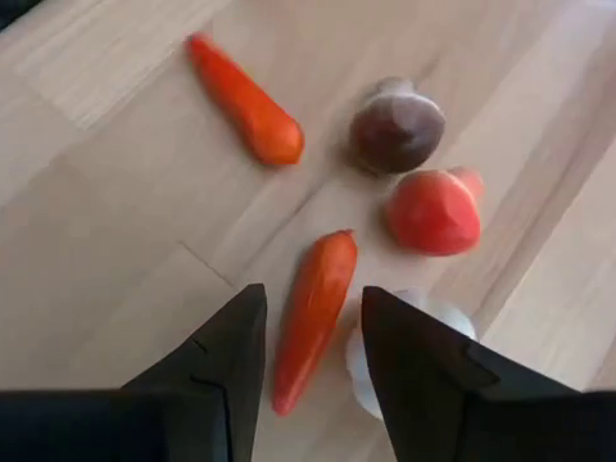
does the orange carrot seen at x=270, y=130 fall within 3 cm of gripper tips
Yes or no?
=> no
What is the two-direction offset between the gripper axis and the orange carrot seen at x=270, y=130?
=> left 1.3 cm, up 4.0 cm
